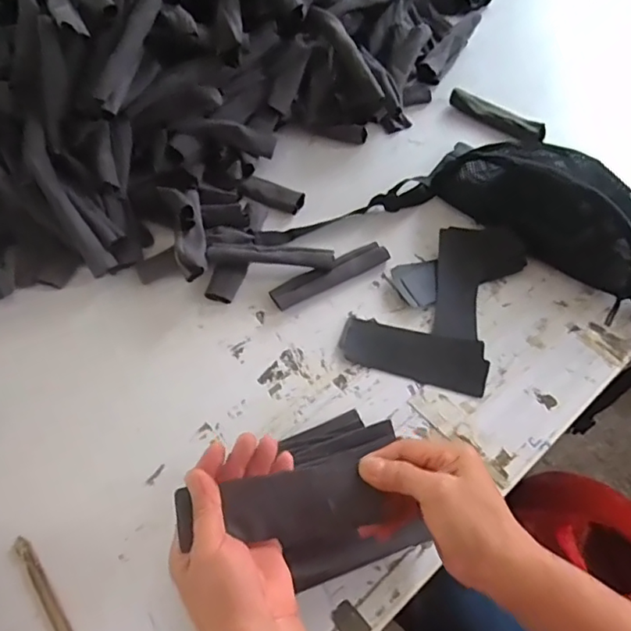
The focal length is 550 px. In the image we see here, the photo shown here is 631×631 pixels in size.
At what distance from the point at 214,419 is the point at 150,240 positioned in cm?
27.8

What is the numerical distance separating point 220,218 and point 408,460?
422 mm

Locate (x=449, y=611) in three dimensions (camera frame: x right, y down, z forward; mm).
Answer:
(131, 289, 538)

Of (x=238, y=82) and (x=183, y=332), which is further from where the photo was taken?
(x=238, y=82)

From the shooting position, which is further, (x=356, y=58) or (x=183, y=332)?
(x=356, y=58)

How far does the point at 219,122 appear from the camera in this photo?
761mm

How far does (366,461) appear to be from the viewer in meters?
0.410

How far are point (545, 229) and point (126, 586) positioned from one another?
0.577 meters

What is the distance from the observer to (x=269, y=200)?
736 mm

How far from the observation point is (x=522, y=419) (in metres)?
0.565

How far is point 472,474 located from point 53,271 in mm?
579

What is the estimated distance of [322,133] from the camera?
82.8 cm

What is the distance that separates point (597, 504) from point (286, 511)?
2.488 feet

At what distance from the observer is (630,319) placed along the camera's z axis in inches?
24.22

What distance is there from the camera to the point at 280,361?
2.035 feet

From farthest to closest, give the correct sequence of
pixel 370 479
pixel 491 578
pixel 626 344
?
1. pixel 626 344
2. pixel 370 479
3. pixel 491 578

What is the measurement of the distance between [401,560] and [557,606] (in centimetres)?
17.4

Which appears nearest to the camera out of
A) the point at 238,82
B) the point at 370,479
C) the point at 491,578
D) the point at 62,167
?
the point at 491,578

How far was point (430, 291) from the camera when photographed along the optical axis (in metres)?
0.644

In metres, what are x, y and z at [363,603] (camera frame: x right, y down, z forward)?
(0.042, 0.252, 0.482)

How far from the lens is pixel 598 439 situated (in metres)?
1.352

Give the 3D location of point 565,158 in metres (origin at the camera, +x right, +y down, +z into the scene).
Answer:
(0.320, -0.200, 0.704)

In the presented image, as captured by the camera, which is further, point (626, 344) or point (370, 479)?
point (626, 344)
